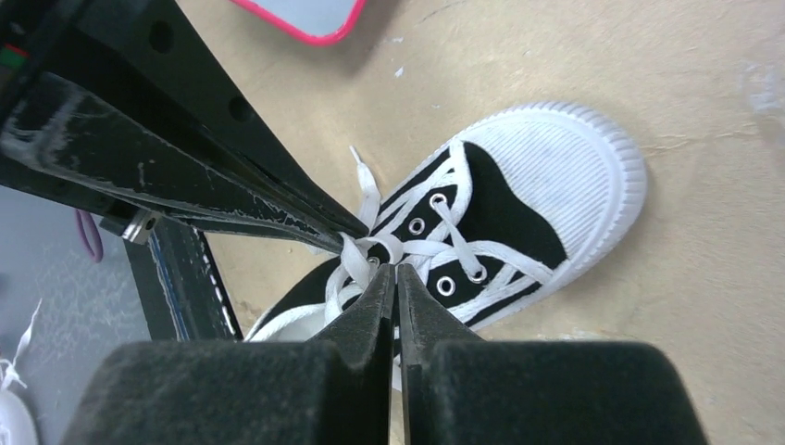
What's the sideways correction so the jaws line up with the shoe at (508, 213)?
right: 50 millimetres

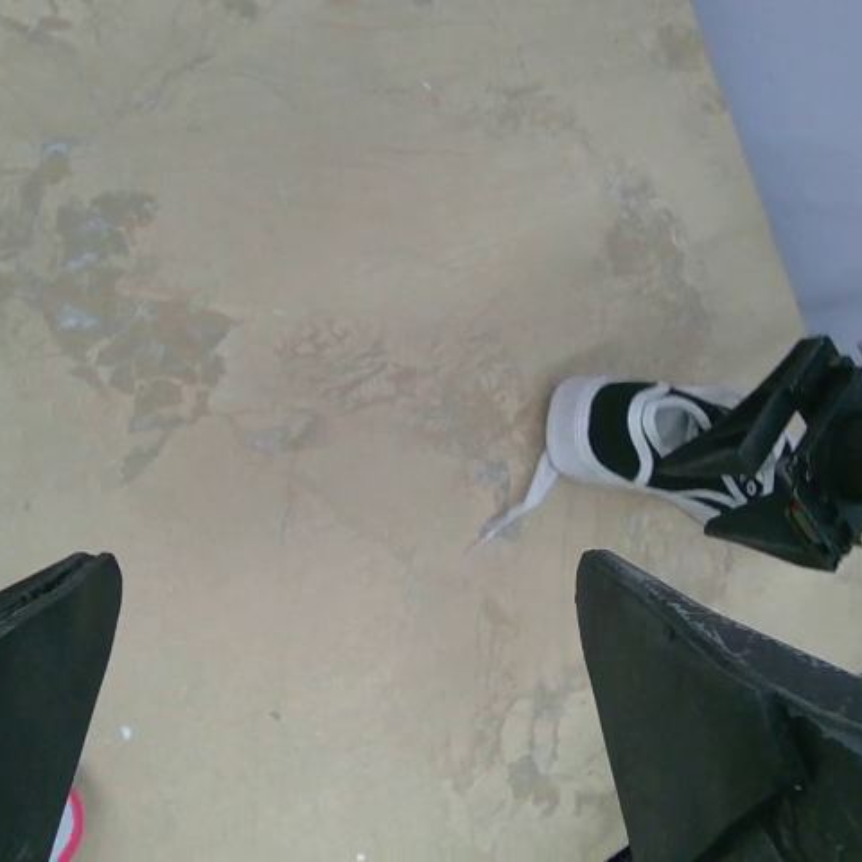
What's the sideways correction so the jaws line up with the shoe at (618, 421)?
right: 158 millimetres

